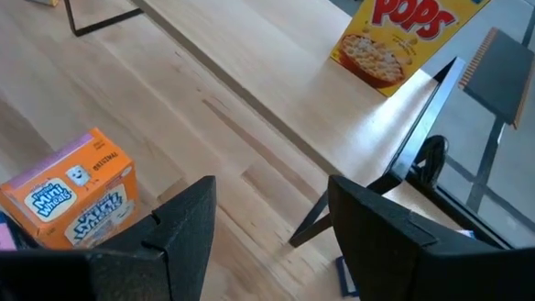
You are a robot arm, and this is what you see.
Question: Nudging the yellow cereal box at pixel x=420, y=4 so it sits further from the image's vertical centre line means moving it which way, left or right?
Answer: right

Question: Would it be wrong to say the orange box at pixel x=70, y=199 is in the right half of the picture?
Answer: yes

